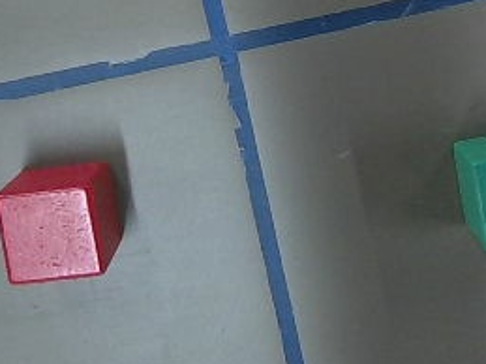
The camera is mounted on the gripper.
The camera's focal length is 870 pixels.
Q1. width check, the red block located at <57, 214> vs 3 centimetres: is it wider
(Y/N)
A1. Y

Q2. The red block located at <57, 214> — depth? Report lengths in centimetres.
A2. 44

